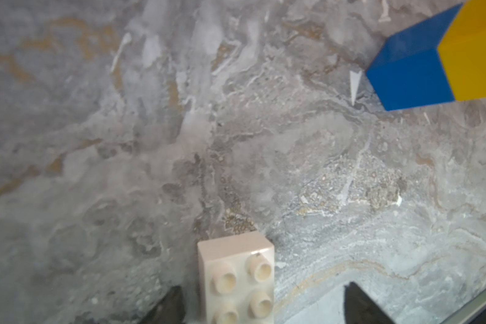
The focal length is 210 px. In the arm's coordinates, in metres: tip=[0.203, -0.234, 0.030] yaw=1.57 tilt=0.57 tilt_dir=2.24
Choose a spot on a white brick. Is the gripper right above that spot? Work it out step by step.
White brick: pixel (238, 292)
Going straight down, the gripper lands at: (263, 291)
Offset right in the image ≈ -0.012 m
Offset up in the image ≈ 0.001 m
Image right, in the arm's axes = (cos(yaw), sin(yaw)) = (cos(1.57), sin(1.57)) = (0.001, 1.000)
Image up, in the arm's axes = (-sin(yaw), cos(yaw)) = (-1.000, 0.001)
Move = offset right × image right + offset up × image up = -0.012 × (0.001, 1.000) + 0.001 × (-1.000, 0.001) = (-0.001, -0.012) m
Goal = tip + move = (0.203, -0.234) + (-0.001, -0.012) = (0.202, -0.246) m
Length of the move = √((-0.001)² + (-0.012)²) = 0.012 m
Lined up (within 0.02 m)? 0.012 < 0.02, so yes
